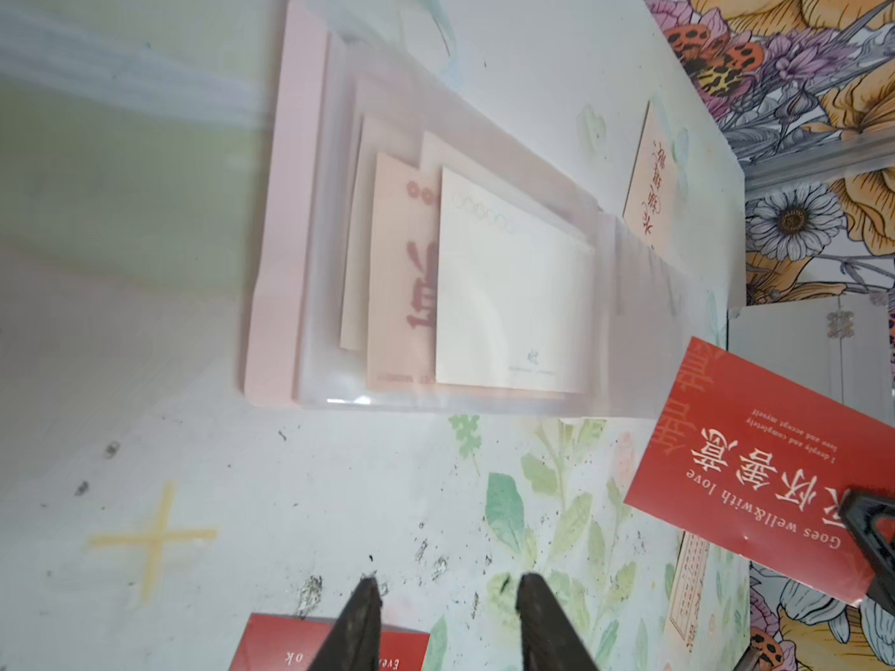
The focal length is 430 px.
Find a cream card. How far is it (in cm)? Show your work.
Pixel: (513, 333)
Edge pixels: (512, 387), (518, 207)
Apparent size = √((518 − 512)² + (387 − 207)²) = 180 px
Actual size ≈ 9.2 cm
Depth = focal length × actual size ÷ apparent size = 430 × 9.2 ÷ 180 = 22.0 cm
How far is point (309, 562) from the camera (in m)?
0.166
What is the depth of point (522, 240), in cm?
23.7
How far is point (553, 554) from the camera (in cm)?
28.3
